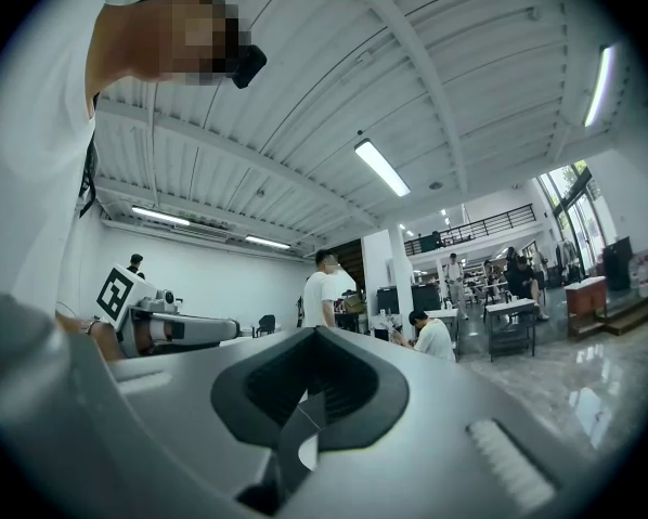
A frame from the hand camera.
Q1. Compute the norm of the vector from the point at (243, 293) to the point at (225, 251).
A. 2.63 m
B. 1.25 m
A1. B

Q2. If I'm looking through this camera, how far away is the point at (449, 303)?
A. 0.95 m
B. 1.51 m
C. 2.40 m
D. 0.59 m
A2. C

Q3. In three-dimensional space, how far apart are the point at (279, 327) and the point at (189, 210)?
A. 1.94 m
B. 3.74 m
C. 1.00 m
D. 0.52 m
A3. B

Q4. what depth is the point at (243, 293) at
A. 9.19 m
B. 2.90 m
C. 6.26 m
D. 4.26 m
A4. D

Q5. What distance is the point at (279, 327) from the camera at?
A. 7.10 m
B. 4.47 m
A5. B

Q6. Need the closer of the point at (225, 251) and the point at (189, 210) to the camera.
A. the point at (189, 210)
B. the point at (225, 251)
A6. A

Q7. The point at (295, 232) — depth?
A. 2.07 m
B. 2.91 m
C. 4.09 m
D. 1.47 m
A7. C

